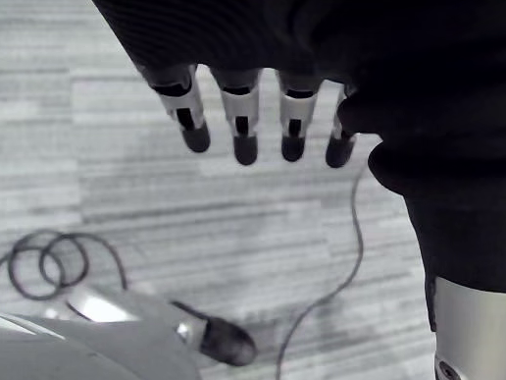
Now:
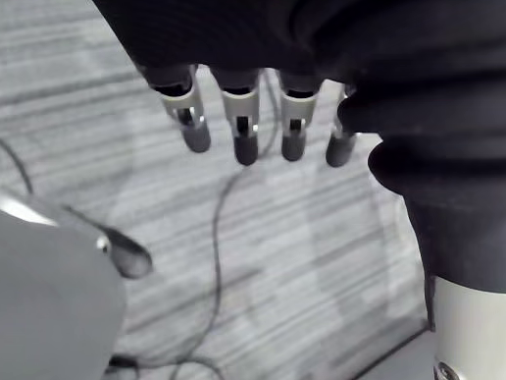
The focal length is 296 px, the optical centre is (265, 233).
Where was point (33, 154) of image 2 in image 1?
[135, 262]
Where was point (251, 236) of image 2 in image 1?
[319, 374]
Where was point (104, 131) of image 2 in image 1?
[198, 248]
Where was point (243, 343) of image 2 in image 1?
out of view
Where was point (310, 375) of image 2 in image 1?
out of view
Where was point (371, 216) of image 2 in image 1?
hidden
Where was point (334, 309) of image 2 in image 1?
out of view
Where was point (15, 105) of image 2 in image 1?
[131, 219]
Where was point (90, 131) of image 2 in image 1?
[186, 247]
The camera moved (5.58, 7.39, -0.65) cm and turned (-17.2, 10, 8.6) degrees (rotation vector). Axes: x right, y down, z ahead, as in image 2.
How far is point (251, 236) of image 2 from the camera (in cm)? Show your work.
Same point in image 1: (319, 374)
Lens distortion: small
With the camera's turn undone = (319, 374) rotated by (17.2, -10, -8.6) degrees = (276, 270)
Parallax in y = 270 − 236 = 34 px
Pixels from centre = 270 − 233 = 37 px
Depth = (focal length × move down − pixels from centre × move ahead) / parallax = (296 × 7.39 − 37 × (-0.65)) / 34 = (2187.44 − (-24.05)) / 34 = 2211.49 / 34 = 65.0 cm
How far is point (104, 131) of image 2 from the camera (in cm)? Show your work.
Same point in image 1: (198, 248)
Lens distortion: small
With the camera's turn undone = (198, 248) rotated by (17.2, -10, -8.6) degrees = (134, 171)
Parallax in y = 171 − 131 = 40 px
Pixels from centre = 171 − 233 = -62 px
Depth = (focal length × move down − pixels from centre × move ahead) / parallax = (296 × 7.39 − (-62) × (-0.65)) / 40 = (2187.44 − 40.3) / 40 = 2147.14 / 40 = 53.7 cm
